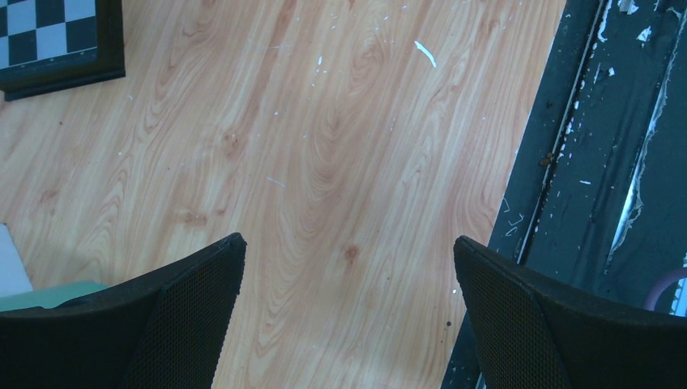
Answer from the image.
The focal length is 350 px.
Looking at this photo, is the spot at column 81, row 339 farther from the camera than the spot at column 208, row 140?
no
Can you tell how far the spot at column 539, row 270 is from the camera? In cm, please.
30.7 centimetres
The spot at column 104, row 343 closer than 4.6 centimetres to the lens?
no
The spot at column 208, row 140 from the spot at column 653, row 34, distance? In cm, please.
43.6 centimetres
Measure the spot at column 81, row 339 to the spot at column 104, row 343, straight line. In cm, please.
0.6 centimetres
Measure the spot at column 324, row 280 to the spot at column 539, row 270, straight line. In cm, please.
19.5 centimetres
